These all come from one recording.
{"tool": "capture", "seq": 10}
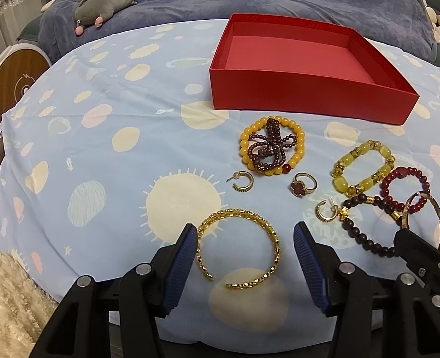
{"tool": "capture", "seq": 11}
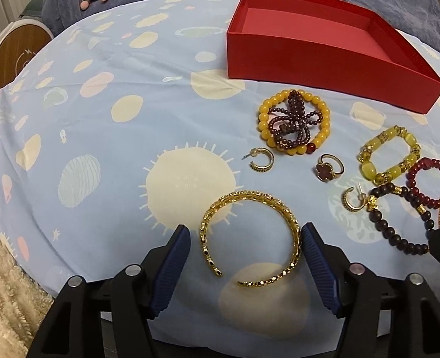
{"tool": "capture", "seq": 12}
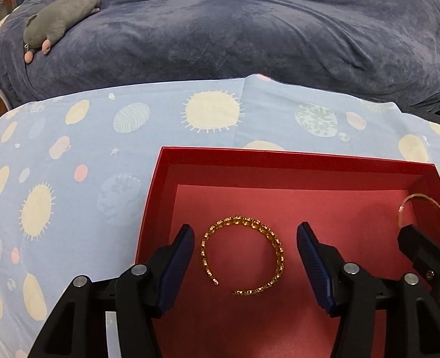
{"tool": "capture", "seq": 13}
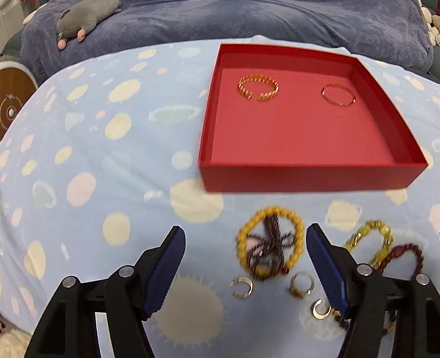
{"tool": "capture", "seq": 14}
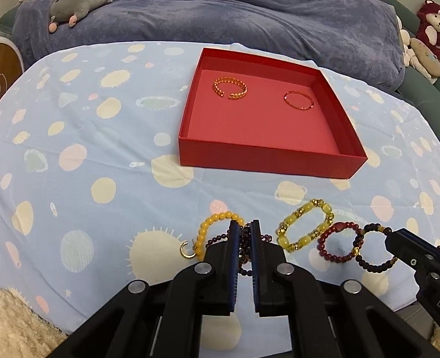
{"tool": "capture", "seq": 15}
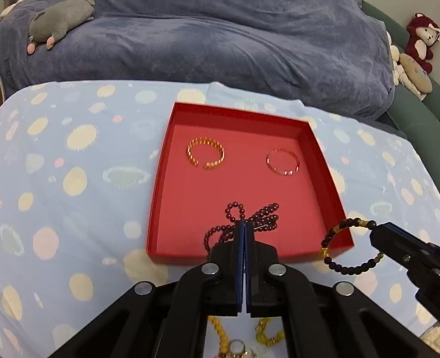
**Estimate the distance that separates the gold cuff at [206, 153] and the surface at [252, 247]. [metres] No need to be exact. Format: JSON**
{"answer_m": 0.26}

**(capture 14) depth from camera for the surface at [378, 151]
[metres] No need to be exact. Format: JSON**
{"answer_m": 0.33}

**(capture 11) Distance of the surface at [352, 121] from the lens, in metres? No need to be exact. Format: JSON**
{"answer_m": 0.16}

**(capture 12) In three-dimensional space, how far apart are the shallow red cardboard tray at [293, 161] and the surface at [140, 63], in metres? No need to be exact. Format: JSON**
{"answer_m": 0.64}

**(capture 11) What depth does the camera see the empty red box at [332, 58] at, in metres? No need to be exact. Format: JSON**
{"answer_m": 0.14}

